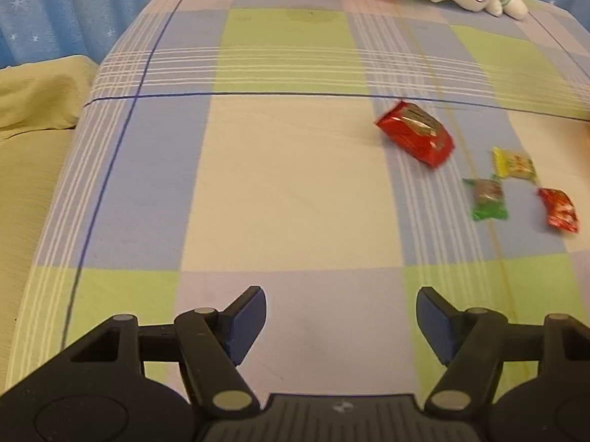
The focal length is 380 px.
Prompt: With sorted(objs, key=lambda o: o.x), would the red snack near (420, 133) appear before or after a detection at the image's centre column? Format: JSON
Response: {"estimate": "after"}

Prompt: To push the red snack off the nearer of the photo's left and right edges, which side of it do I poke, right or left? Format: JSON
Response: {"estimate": "left"}

